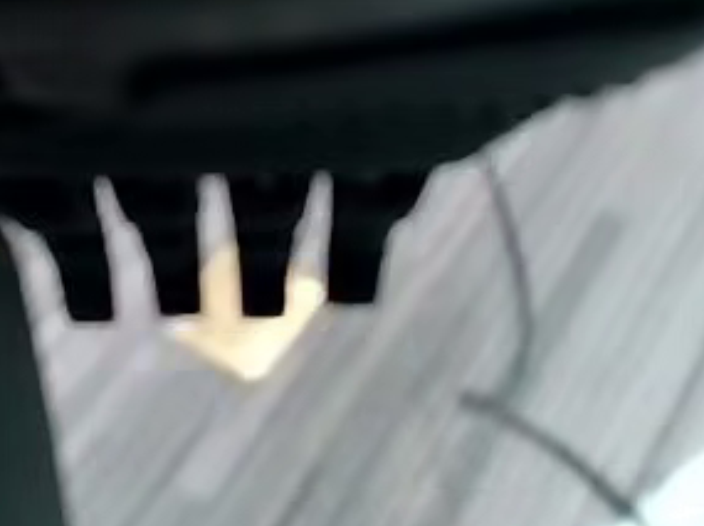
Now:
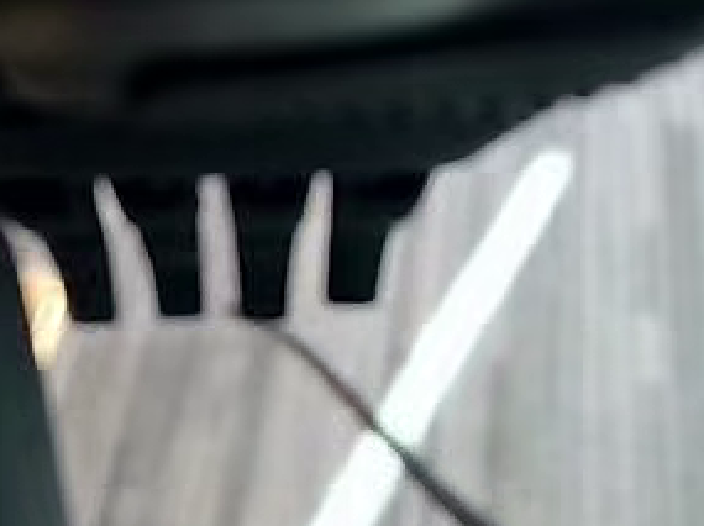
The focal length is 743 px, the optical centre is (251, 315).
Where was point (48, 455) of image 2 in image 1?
on the gripper
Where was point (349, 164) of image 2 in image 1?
on the gripper
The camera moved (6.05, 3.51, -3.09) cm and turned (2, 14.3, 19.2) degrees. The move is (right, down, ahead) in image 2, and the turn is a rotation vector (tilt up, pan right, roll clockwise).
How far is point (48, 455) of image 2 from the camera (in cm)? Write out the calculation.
Same point in image 1: it moves with the camera, so can't triangulate
Depth ≈ 9.7 cm
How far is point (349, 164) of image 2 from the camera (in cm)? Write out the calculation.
Same point in image 1: it moves with the camera, so can't triangulate
Depth ≈ 7.2 cm
